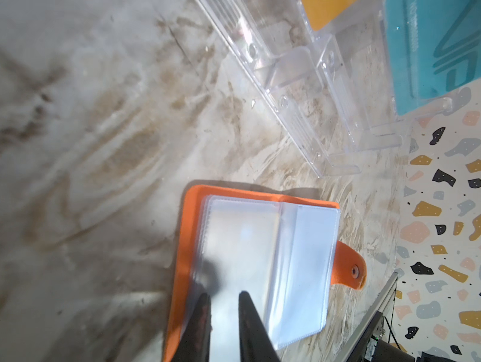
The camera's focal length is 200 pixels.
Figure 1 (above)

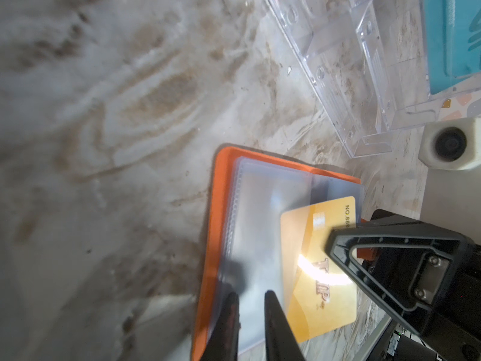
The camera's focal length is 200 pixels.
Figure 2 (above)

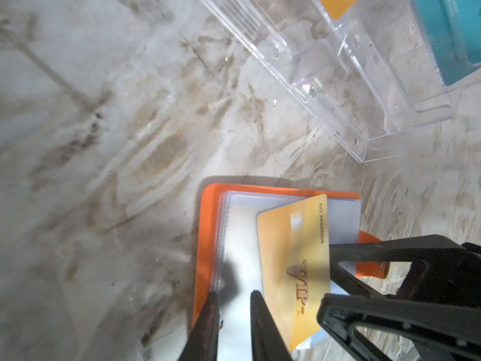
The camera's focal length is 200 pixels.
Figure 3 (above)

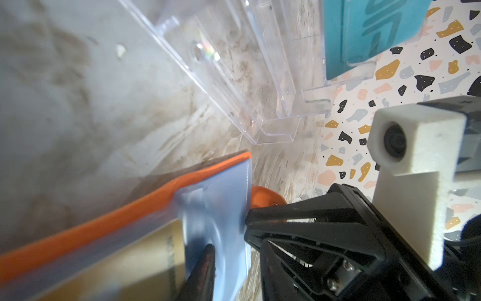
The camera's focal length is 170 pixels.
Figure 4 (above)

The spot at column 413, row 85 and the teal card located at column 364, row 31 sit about 23.9 in from each other.
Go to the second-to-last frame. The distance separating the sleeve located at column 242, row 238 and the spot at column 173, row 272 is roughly 1.5 in.
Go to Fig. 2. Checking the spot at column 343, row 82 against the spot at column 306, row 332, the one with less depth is the spot at column 306, row 332.
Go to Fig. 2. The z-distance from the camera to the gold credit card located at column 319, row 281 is 5.0 in.
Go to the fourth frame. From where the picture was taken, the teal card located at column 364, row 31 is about 3.9 in away.
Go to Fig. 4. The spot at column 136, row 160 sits 2.5 in from the camera.
